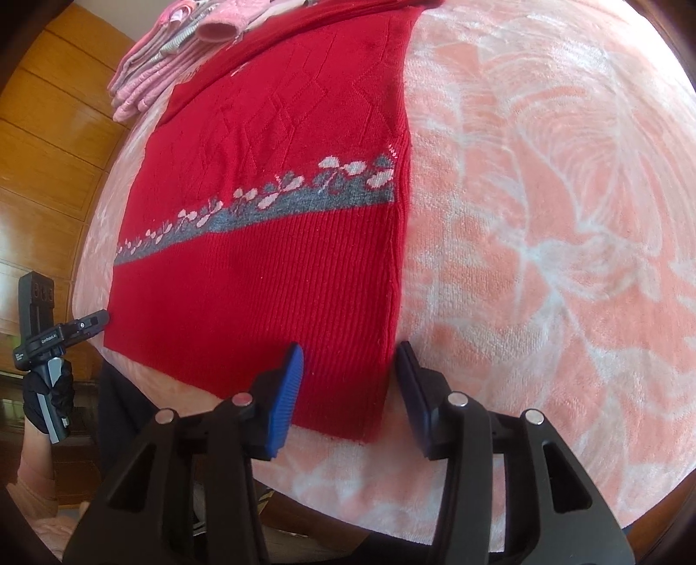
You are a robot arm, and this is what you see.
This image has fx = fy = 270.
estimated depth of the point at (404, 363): 9.8 cm
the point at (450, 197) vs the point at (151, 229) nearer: the point at (450, 197)
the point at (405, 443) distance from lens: 9.7 cm
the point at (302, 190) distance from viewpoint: 14.6 cm
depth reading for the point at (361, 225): 12.6 cm
